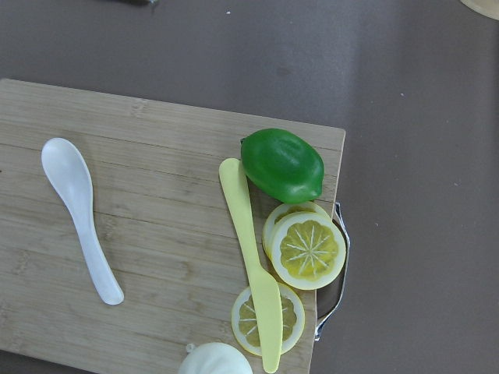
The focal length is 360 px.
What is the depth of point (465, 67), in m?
0.324
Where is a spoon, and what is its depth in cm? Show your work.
Position in the image: (63, 163)
Opposite edges: (52, 139), (123, 300)
Size in the image = √((123 - 52)² + (300 - 139)²) = 176 px
True size ≈ 14.9 cm
Depth = focal length × true size / size in the image = 360 × 14.9 / 176 = 30.5 cm
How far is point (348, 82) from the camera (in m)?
0.331
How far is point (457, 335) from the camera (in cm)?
29.3
